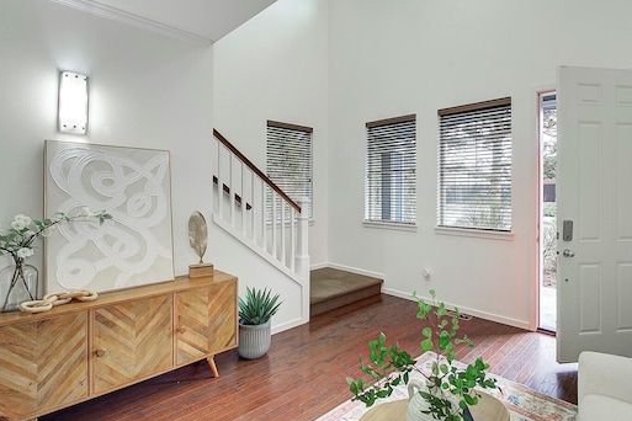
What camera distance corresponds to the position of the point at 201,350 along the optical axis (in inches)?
104

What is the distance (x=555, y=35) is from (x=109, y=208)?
4050mm

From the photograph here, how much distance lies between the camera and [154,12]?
2.49 meters

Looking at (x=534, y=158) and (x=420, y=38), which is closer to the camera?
(x=534, y=158)

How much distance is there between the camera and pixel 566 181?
256 cm

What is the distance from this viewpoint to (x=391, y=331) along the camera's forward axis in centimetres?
347

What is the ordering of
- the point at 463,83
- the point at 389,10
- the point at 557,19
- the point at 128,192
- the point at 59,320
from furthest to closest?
the point at 389,10, the point at 463,83, the point at 557,19, the point at 128,192, the point at 59,320

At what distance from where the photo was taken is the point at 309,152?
5.14 m

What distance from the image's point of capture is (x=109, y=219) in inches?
98.0

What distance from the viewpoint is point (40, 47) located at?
2.27 metres

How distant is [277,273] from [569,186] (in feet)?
8.67

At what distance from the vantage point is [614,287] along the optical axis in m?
2.61

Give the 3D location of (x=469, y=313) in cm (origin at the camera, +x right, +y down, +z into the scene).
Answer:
(170, 113, 379)

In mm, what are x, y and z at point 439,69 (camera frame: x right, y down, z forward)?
(1454, -1657, 3922)

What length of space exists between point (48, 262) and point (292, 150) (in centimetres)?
319

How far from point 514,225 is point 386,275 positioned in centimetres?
178

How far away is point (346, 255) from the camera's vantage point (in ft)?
17.0

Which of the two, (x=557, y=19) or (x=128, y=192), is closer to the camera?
(x=128, y=192)

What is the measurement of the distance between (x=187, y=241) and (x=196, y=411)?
121cm

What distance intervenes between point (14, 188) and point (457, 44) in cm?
412

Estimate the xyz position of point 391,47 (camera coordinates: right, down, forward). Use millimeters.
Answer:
(992, -2135, 4392)

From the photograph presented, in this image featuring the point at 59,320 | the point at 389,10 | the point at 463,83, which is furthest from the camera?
the point at 389,10
